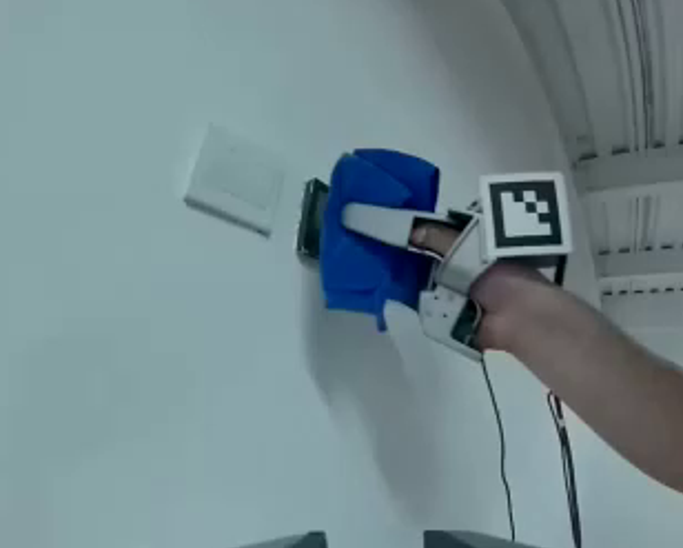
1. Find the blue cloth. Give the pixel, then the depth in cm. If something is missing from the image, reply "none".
x=371, y=245, 30 centimeters
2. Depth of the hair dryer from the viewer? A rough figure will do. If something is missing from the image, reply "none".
none
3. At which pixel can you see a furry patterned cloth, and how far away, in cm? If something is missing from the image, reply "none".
none
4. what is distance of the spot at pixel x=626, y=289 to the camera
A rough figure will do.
approximately 231 centimeters
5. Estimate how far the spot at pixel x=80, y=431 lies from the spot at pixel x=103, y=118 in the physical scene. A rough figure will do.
approximately 25 centimeters
